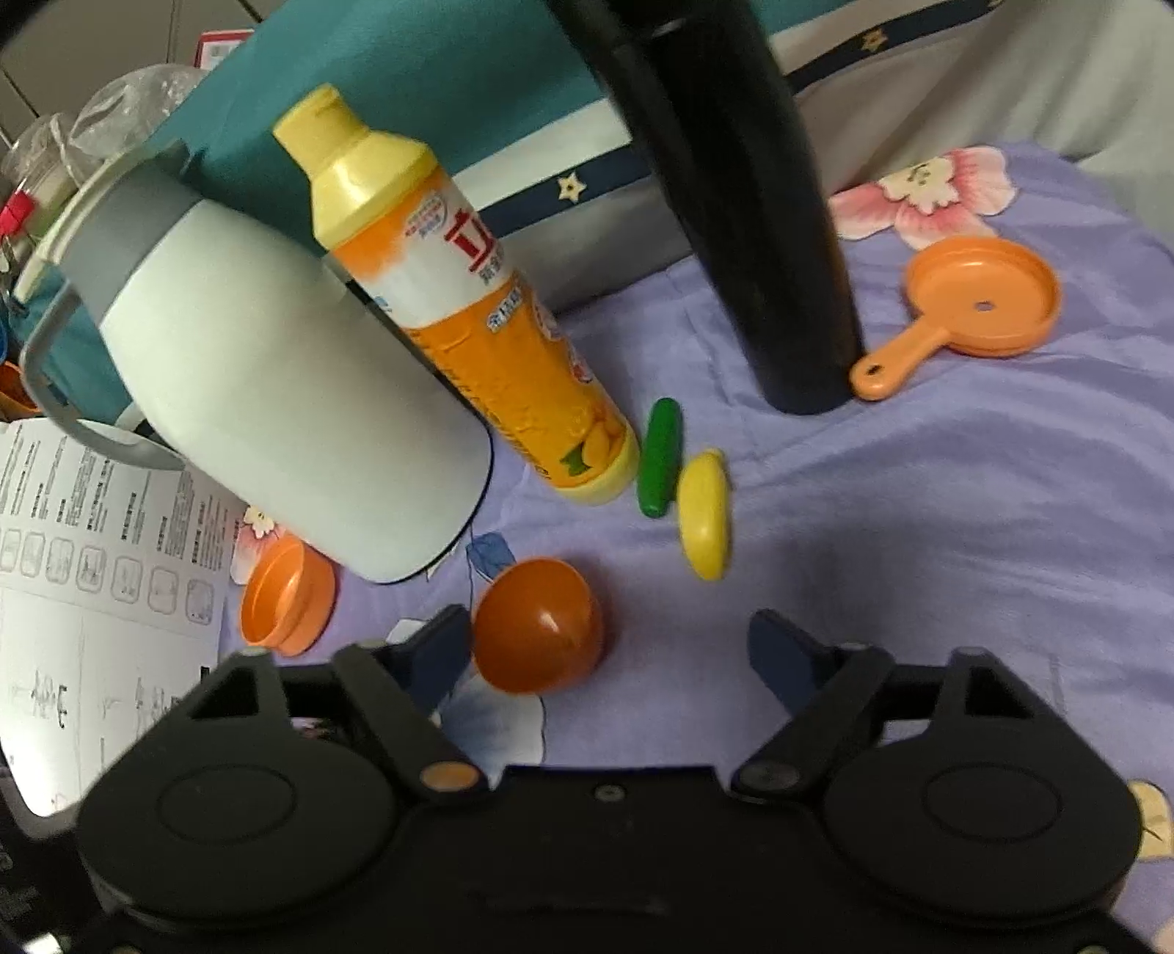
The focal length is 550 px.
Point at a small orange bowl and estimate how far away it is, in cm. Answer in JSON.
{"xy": [540, 621], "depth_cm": 25.6}
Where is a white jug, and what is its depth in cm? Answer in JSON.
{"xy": [242, 349], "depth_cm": 21.5}
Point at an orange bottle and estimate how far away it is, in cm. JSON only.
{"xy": [393, 216], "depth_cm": 16.2}
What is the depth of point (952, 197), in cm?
27.5
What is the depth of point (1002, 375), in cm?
21.0
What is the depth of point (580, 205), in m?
0.265
